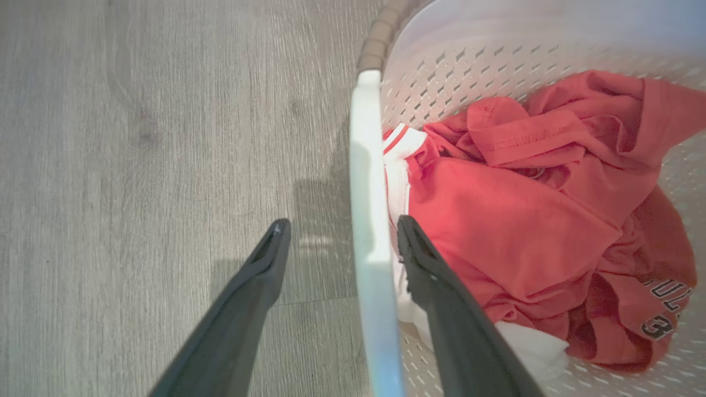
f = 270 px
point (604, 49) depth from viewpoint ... 16.8 cm
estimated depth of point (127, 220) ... 23.2 cm
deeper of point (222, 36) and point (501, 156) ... Point (222, 36)
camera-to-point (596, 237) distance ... 17.9 cm
